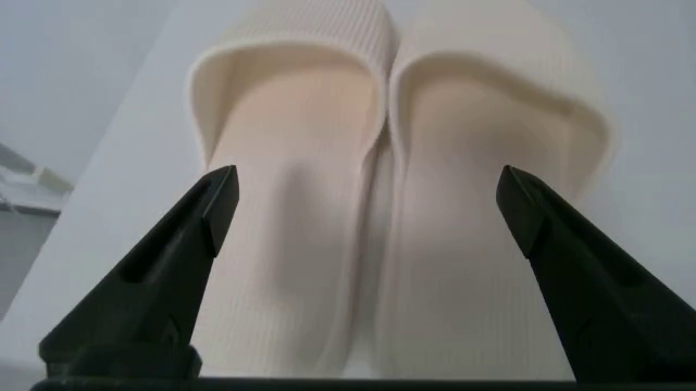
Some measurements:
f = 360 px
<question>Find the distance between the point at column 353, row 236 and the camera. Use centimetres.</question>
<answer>18.1 cm.</answer>
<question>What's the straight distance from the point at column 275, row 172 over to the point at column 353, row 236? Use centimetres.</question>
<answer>6.2 cm.</answer>
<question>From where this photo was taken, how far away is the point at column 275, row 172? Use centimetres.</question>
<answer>20.7 cm.</answer>
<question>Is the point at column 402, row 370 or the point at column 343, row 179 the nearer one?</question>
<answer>The point at column 402, row 370.</answer>
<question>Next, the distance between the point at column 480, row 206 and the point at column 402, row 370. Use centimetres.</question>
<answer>9.0 cm.</answer>
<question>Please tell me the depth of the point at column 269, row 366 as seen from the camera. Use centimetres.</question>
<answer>16.5 cm.</answer>
